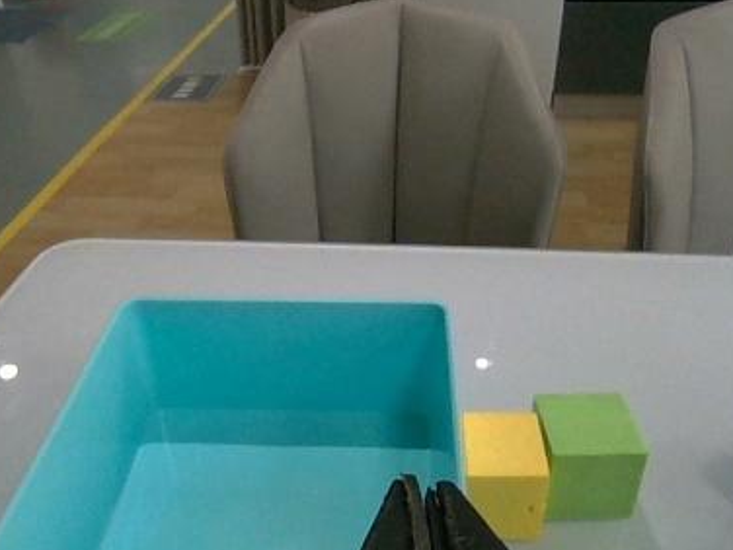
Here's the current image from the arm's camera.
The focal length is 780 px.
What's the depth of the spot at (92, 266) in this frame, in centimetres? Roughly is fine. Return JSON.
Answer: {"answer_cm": 84}
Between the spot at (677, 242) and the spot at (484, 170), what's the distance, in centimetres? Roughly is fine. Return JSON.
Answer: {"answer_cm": 26}
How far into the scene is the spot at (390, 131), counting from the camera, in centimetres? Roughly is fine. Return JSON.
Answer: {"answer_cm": 99}
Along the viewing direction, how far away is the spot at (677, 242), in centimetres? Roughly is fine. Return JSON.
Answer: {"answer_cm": 98}
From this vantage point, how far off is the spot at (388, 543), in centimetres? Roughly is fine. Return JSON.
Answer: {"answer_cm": 8}
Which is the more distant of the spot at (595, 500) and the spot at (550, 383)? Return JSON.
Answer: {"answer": "spot at (550, 383)"}
